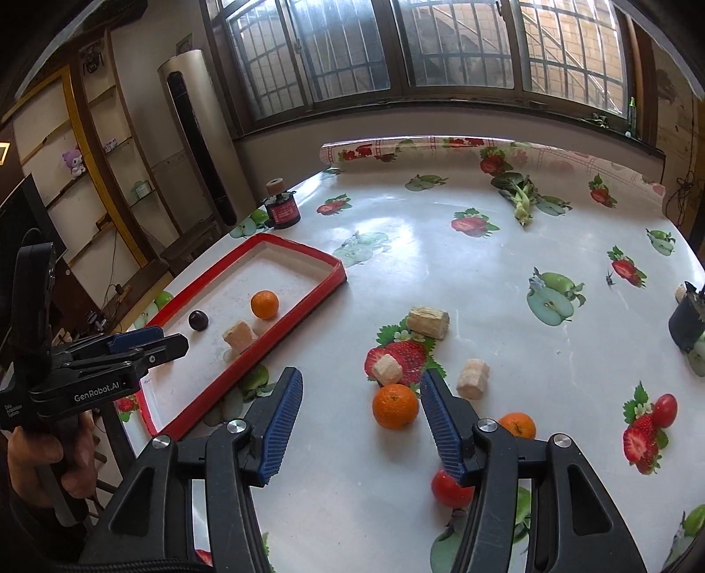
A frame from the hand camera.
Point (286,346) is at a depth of 11 inches.
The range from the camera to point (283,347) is 11 inches.
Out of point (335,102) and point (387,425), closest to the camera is point (387,425).
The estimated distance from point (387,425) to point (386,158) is 23 inches.
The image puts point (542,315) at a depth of 9 inches.
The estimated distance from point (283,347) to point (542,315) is 11 inches.
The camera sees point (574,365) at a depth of 8 inches.
